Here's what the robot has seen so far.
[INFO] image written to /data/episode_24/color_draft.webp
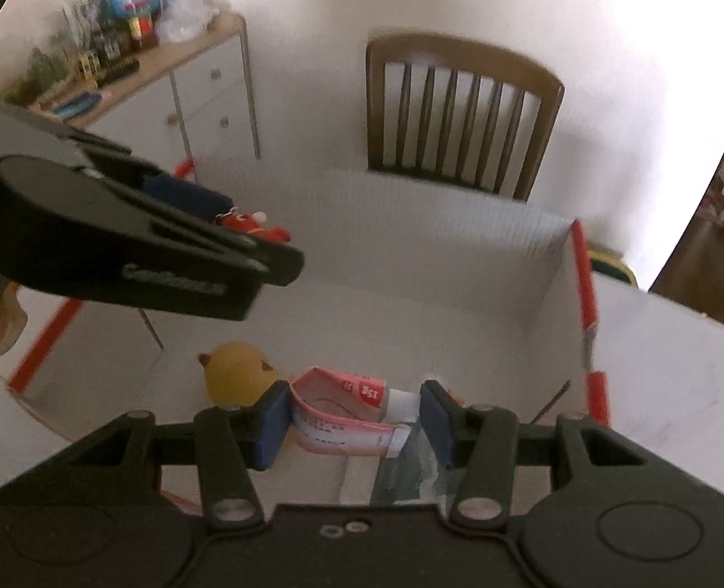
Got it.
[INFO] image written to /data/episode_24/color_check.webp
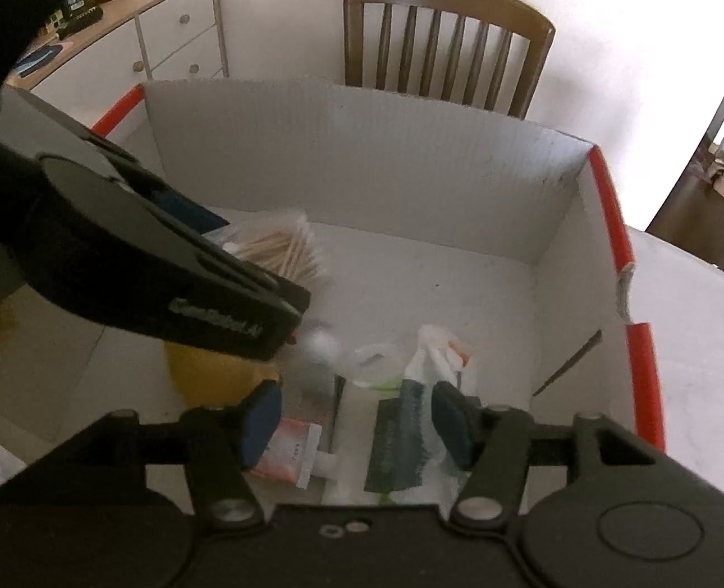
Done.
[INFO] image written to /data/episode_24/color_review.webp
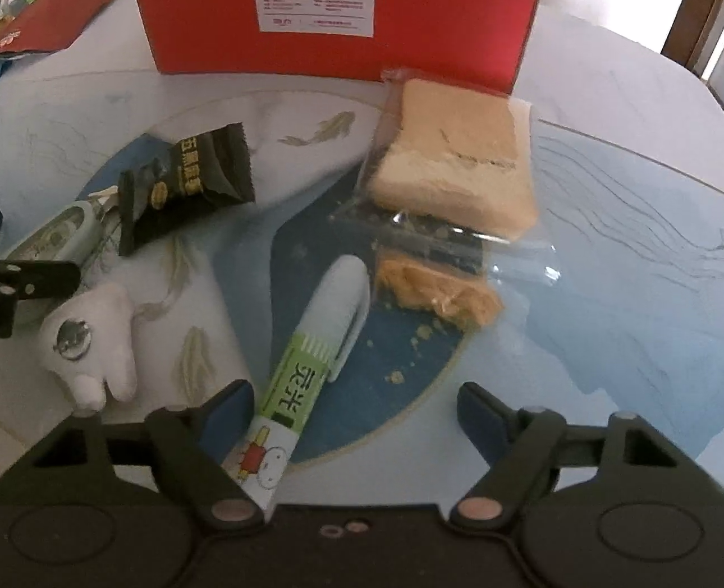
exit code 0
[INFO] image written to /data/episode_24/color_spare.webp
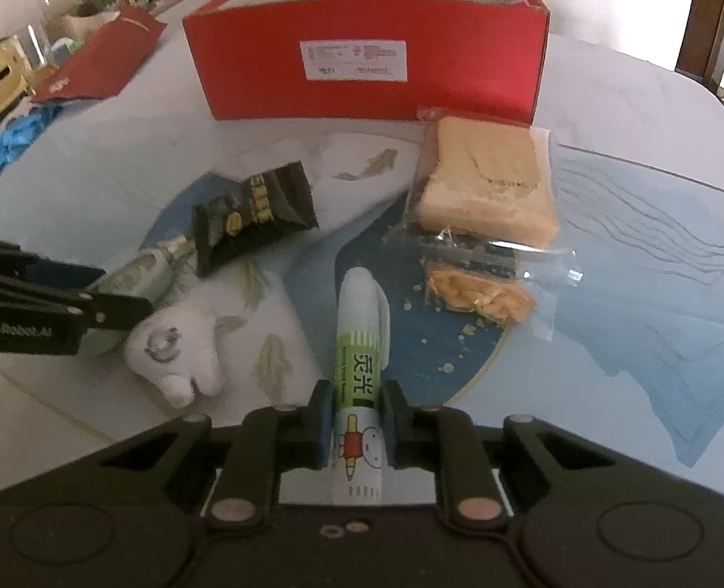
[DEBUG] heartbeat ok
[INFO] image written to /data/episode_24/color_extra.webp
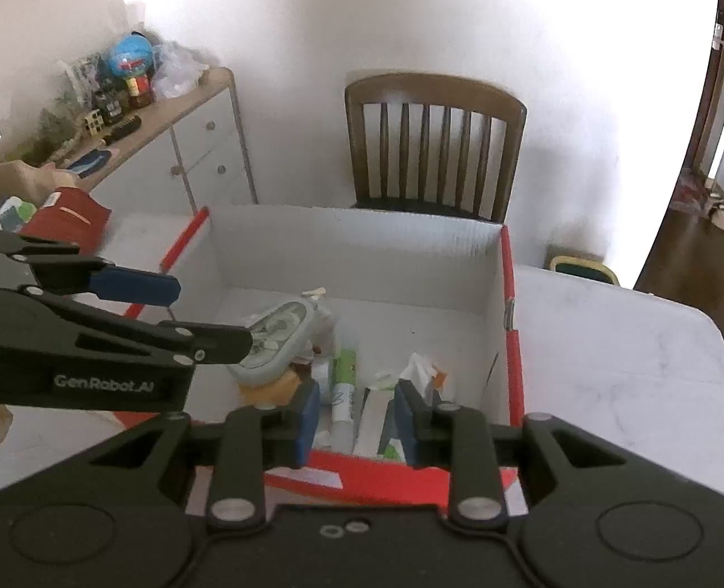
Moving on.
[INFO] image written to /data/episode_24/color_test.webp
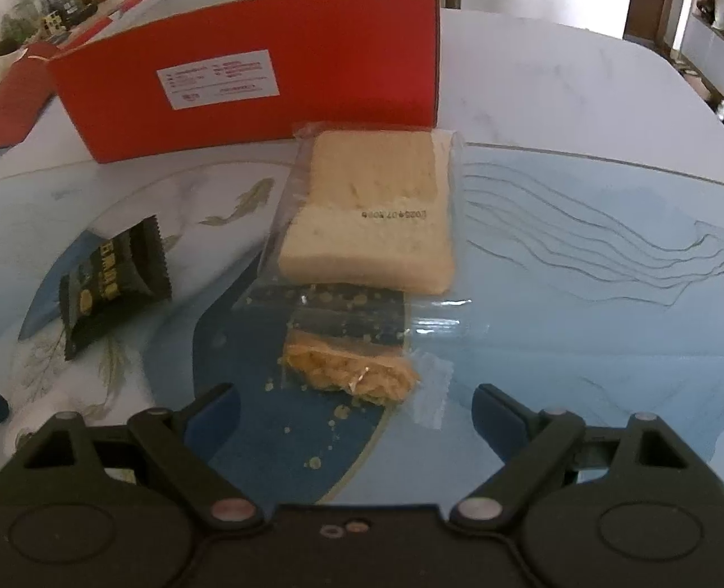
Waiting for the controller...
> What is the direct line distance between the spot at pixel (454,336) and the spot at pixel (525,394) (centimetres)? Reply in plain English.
Going straight from the spot at pixel (454,336) to the spot at pixel (525,394) covers 4.0 cm.
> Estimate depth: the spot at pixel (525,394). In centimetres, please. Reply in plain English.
From where the picture was taken, the spot at pixel (525,394) is about 16.2 cm away.
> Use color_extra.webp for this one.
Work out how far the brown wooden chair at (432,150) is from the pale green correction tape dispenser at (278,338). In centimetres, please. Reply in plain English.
The actual distance between the brown wooden chair at (432,150) and the pale green correction tape dispenser at (278,338) is close to 88.4 cm.
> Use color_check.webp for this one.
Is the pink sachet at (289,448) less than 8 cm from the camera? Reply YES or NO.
NO
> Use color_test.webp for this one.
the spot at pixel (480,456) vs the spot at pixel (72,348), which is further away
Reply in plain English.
Comparing how far the spot at pixel (480,456) and the spot at pixel (72,348) are from the camera, the farther is the spot at pixel (72,348).
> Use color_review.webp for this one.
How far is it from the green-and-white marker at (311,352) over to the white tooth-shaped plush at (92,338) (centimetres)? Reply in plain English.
Taking depth into account, the green-and-white marker at (311,352) and the white tooth-shaped plush at (92,338) are 9.2 cm apart.
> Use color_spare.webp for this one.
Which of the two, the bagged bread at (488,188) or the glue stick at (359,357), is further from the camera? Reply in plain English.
Depth comparison of the bagged bread at (488,188) and the glue stick at (359,357): the farther is the bagged bread.
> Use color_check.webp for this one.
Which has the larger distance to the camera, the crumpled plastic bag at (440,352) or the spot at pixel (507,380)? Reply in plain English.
Between the crumpled plastic bag at (440,352) and the spot at pixel (507,380), the one lying at greater depth is the spot at pixel (507,380).
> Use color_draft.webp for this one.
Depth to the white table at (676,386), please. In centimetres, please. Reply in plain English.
From where the picture was taken, the white table at (676,386) is about 27.2 cm away.
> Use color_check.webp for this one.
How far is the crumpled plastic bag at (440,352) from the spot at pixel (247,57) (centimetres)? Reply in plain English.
The vector from the crumpled plastic bag at (440,352) to the spot at pixel (247,57) has a length of 106.1 cm.
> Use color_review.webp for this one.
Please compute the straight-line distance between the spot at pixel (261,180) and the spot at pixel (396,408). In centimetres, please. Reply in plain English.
The straight-line distance between the spot at pixel (261,180) and the spot at pixel (396,408) is 14.0 cm.
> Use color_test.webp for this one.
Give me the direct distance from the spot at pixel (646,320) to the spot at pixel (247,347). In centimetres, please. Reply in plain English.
The distance separating the spot at pixel (646,320) and the spot at pixel (247,347) is roughly 19.5 cm.
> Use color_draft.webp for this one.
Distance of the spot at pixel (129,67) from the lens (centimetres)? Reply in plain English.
The spot at pixel (129,67) has a depth from the camera of 65.8 cm.
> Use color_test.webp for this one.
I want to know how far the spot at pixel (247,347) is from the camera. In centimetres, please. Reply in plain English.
The range from the camera to the spot at pixel (247,347) is 18.6 cm.
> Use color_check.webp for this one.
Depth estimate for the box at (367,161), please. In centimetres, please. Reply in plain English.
The box at (367,161) has a depth from the camera of 23.5 cm.
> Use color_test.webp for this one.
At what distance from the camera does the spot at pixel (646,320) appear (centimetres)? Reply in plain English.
The spot at pixel (646,320) lies at roughly 17.3 cm from the camera.
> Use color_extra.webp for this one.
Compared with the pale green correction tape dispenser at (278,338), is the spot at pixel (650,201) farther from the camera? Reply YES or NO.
YES
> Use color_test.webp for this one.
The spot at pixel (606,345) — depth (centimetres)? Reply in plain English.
The spot at pixel (606,345) lies at roughly 16.9 cm from the camera.
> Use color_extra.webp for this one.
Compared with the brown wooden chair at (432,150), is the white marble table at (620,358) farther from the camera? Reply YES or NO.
NO
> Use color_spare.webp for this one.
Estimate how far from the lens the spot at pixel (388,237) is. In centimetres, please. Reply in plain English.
From the lens, the spot at pixel (388,237) is about 24.2 cm away.
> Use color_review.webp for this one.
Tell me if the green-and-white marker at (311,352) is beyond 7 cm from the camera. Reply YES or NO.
YES
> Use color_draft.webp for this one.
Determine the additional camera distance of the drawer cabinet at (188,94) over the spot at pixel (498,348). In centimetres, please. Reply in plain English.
The camera's distance to the drawer cabinet at (188,94) is greater than its distance to the spot at pixel (498,348) by 47.6 cm.
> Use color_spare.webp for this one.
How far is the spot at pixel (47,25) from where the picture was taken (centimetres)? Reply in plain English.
From the lens, the spot at pixel (47,25) is about 57.4 cm away.
